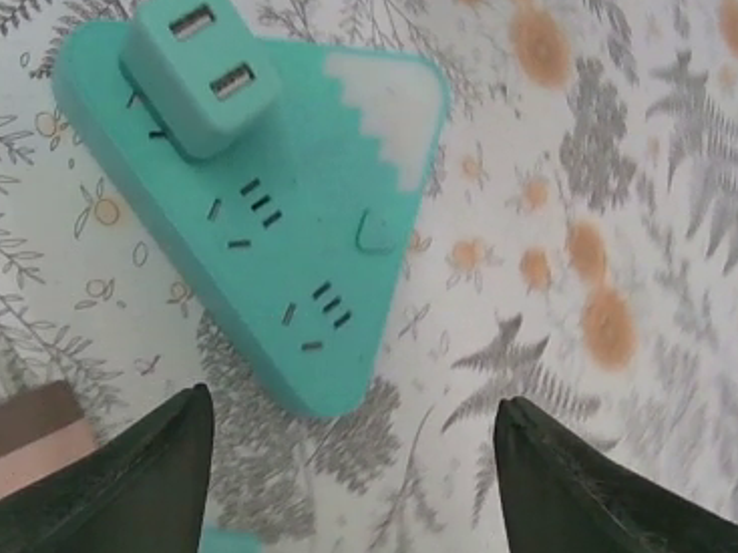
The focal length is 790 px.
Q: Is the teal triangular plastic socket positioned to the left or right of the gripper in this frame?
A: left
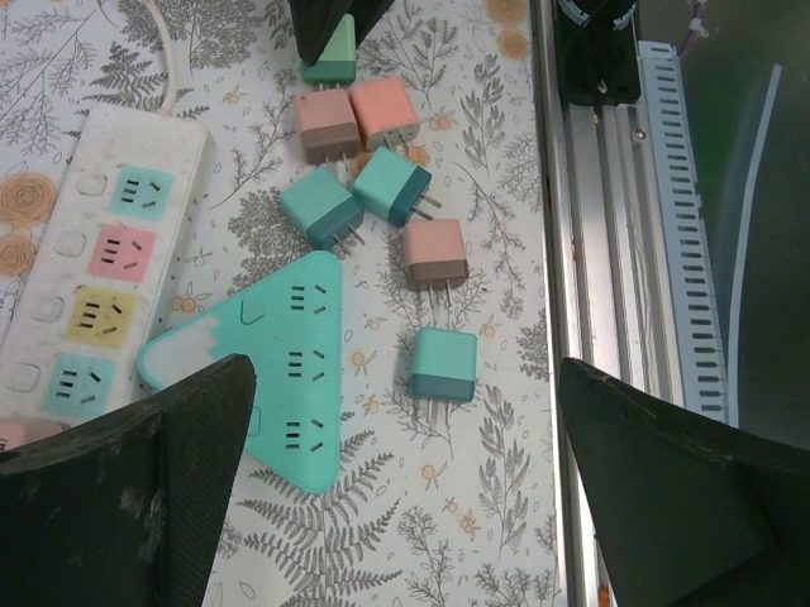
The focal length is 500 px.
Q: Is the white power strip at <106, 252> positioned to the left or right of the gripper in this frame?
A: left
